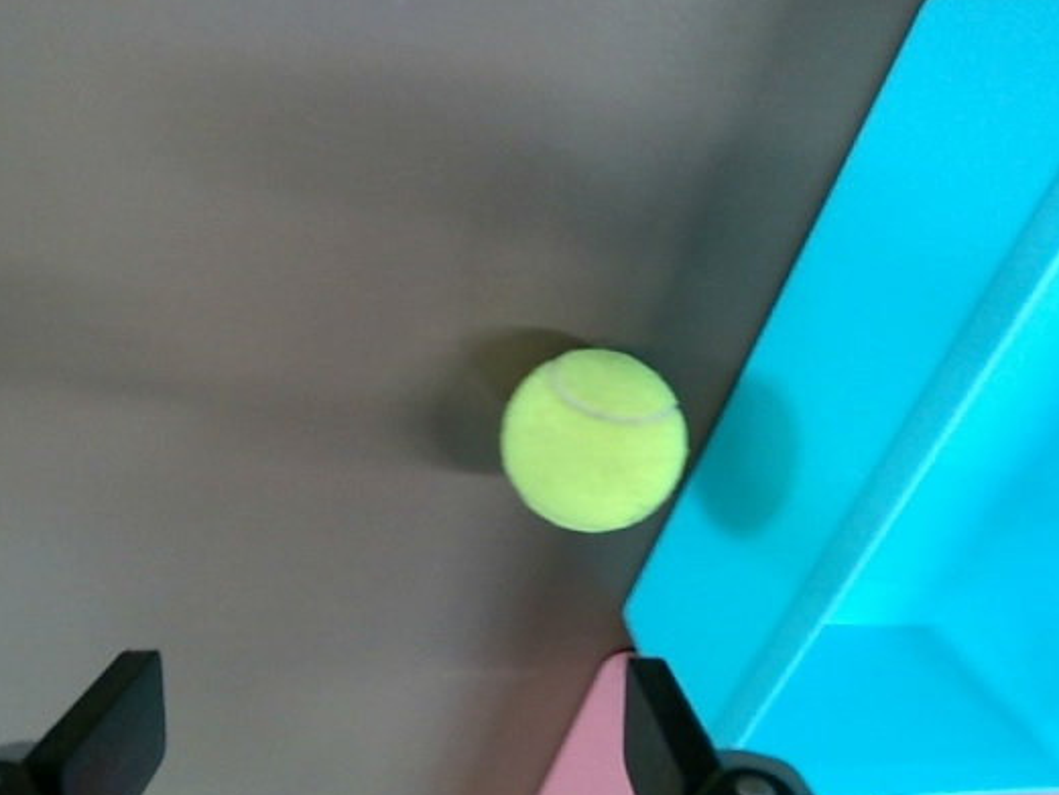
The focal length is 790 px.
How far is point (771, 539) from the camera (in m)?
0.306
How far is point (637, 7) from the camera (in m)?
0.255
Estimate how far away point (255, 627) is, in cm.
34.6
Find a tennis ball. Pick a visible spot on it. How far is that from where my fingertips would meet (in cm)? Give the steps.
Where the fingertips would meet: pixel (400, 674), depth ≈ 16.4 cm
Tennis ball: pixel (592, 440), depth ≈ 27.7 cm
Ahead = object depth − fingertip depth = 27.7 − 16.4 = 11.3 cm
Right of the fingertips ≈ 6.0 cm
Down from the fingertips ≈ -4.1 cm
Straight-line distance = √(ahead² + right² + down²) = √(11.3² + 6.0² + (-4.1)²) = 13.4 cm
